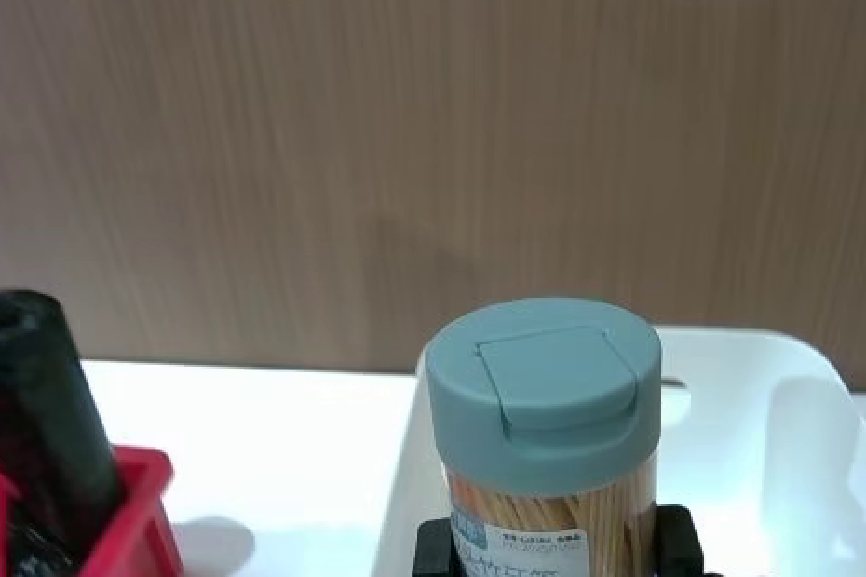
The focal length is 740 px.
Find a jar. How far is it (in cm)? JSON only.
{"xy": [544, 386], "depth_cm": 12.9}
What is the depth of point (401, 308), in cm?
49.8
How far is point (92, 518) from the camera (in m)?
0.313
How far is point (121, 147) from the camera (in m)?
0.442
